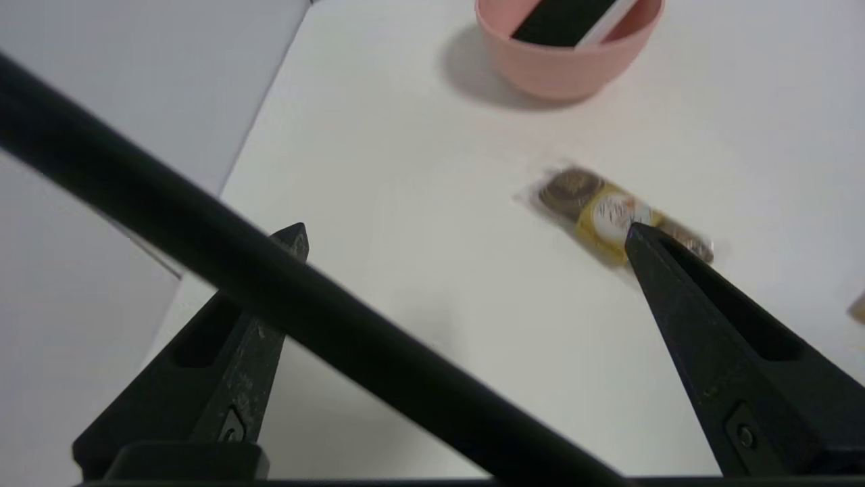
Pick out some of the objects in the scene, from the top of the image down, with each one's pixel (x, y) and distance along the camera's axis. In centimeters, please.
1. pink bowl: [547, 72]; 33.3 cm
2. wrapped snack bar: [601, 214]; 28.3 cm
3. brown object: [857, 310]; 25.6 cm

